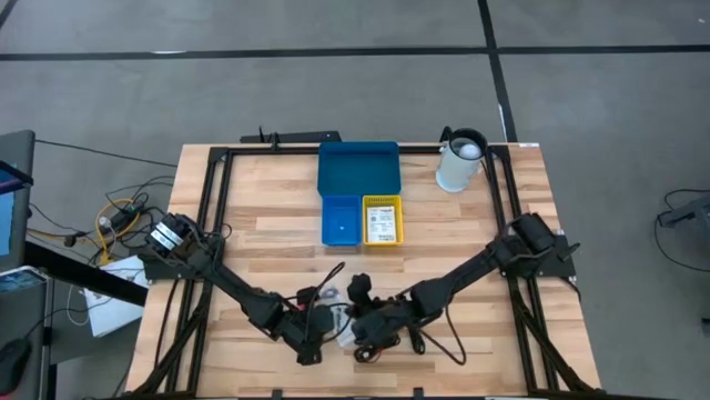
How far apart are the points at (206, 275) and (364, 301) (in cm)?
36.1
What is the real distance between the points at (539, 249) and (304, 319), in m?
0.534
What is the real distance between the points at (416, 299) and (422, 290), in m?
0.023
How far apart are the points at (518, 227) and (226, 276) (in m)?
0.572
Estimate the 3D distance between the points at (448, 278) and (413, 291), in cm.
8.1
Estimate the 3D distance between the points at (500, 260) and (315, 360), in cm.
48.2
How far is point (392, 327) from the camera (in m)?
0.698
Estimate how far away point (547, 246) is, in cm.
66.0
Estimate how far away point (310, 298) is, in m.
0.896
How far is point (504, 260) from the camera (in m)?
0.644
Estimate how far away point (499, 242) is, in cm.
65.5
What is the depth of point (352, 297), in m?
0.809
